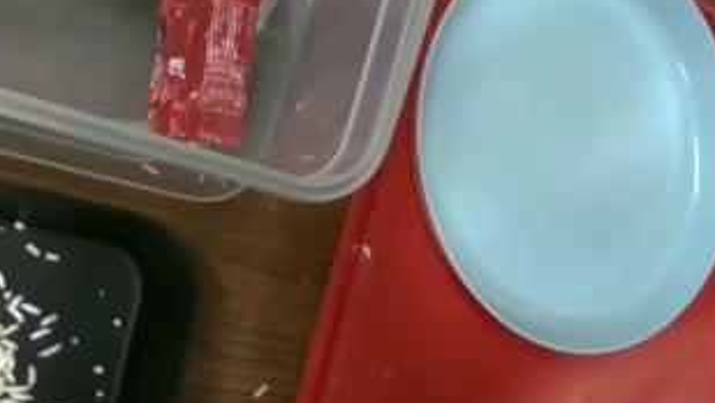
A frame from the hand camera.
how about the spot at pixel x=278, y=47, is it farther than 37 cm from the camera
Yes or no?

no

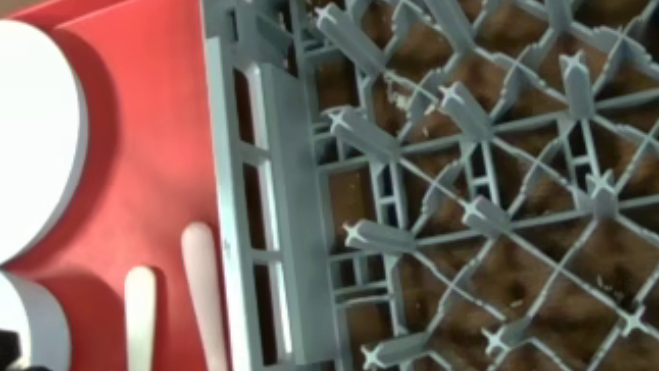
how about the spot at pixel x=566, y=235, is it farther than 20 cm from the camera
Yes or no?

yes

